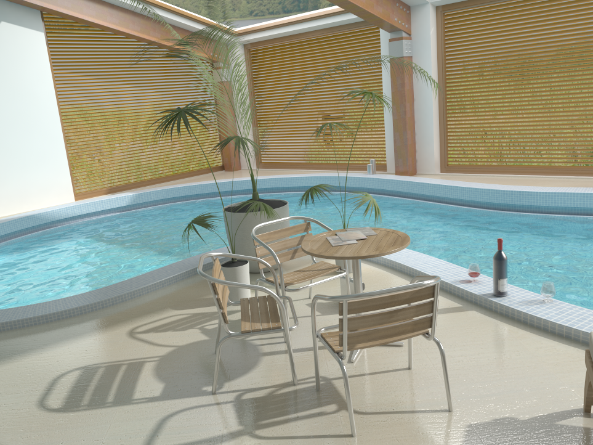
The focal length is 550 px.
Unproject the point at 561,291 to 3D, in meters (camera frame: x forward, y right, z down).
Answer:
(4.94, 2.38, 0.62)

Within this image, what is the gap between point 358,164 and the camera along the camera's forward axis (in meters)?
11.8

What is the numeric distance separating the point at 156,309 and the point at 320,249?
193cm

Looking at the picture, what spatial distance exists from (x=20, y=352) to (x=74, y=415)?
121cm

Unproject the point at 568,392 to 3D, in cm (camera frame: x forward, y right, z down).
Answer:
(291, 145, 91)

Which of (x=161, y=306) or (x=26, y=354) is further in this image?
(x=161, y=306)

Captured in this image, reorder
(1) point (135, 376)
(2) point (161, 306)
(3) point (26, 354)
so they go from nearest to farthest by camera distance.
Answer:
(1) point (135, 376)
(3) point (26, 354)
(2) point (161, 306)

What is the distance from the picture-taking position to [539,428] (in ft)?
8.66

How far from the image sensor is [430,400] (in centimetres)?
295

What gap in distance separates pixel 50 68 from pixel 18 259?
14.2 ft

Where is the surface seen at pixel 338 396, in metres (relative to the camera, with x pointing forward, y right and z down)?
(3.07, 0.24, 0.98)

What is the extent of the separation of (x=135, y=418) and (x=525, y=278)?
12.9ft

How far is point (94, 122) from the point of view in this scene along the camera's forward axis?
11.6m

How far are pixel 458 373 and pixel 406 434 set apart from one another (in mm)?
685

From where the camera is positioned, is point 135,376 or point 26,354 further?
point 26,354

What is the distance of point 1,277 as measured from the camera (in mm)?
7015

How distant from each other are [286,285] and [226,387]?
2.95ft

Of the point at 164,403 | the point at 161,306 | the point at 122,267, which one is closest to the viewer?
the point at 164,403

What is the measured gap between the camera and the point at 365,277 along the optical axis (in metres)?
5.00

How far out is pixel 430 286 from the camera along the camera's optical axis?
275cm

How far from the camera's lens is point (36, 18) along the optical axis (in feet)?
33.3

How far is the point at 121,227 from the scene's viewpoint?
942 centimetres

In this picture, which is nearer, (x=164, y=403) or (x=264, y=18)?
(x=164, y=403)
